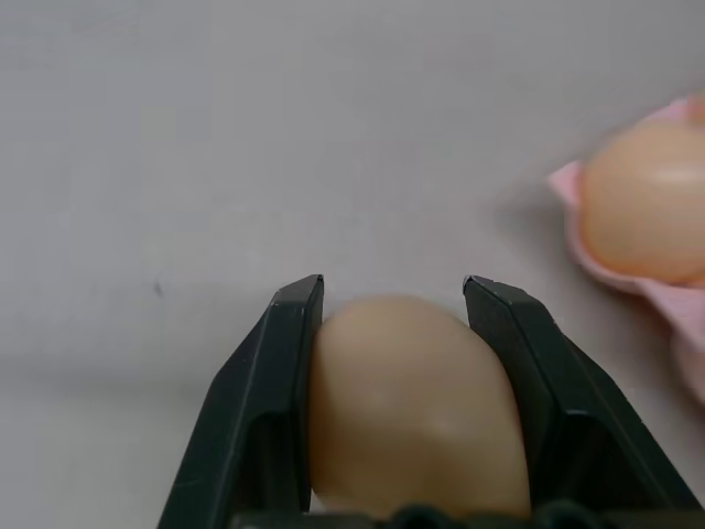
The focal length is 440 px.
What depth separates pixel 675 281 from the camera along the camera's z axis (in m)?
0.104

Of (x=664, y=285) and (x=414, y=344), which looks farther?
(x=664, y=285)

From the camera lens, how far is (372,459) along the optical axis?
6.7cm

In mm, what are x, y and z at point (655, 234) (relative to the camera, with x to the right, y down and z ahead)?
(72, -8, 102)

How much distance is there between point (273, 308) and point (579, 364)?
0.052 meters

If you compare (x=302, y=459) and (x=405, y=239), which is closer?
(x=302, y=459)

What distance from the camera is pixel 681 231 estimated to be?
99 mm

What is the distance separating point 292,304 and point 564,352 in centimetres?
4.7

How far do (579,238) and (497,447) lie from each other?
7.4 centimetres

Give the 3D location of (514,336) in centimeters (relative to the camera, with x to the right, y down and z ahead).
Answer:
(2.8, 1.2, 7.5)

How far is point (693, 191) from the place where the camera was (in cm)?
9.9

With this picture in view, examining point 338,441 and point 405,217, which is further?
point 405,217

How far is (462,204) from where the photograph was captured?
141 mm

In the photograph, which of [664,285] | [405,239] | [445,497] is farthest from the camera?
[405,239]

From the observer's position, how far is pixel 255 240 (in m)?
0.131

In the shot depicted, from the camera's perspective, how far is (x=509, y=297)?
0.272ft

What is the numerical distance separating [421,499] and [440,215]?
0.301ft

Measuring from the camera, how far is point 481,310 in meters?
0.090

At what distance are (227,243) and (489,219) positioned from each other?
82 millimetres

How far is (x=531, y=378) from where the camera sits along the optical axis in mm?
68

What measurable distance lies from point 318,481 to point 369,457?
0.035ft

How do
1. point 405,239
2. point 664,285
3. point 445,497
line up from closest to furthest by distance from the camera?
1. point 445,497
2. point 664,285
3. point 405,239

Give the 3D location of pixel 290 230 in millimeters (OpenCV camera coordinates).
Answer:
(-19, -11, 133)
